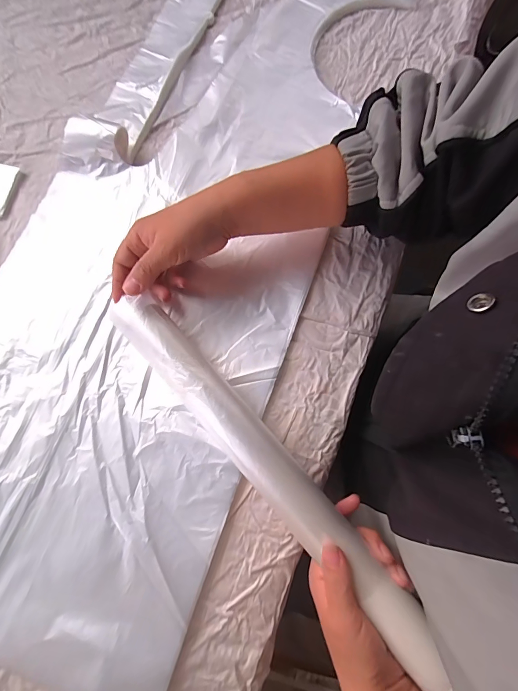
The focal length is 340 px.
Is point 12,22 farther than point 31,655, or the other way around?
point 12,22

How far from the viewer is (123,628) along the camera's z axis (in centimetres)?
27.0

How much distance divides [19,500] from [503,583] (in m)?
0.350

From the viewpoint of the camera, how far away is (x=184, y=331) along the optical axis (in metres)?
0.341

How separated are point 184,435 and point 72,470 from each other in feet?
0.342

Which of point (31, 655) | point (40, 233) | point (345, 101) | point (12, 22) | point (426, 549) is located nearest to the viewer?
point (426, 549)

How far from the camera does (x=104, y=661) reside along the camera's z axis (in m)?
0.263

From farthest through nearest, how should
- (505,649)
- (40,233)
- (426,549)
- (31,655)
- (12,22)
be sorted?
(12,22), (40,233), (31,655), (426,549), (505,649)

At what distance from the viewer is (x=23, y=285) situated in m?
0.343

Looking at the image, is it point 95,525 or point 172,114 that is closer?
point 95,525

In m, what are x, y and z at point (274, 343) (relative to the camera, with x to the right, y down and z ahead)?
(0.014, -0.002, 0.334)

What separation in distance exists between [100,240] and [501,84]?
1.162 feet

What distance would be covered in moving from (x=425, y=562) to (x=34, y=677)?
306mm

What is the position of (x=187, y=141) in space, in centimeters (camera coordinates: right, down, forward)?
(-8.2, -23.2, 38.6)

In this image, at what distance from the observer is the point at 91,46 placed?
1.432 feet

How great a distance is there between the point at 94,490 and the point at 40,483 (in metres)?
0.049

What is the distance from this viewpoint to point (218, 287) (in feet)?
1.152

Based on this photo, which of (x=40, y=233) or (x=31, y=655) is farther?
(x=40, y=233)

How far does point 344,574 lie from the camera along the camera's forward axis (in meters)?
0.241

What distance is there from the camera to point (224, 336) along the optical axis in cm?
34.0

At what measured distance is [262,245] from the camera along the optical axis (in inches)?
14.20

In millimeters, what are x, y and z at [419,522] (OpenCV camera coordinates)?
(99, 109, 214)

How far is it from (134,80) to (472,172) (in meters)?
0.400
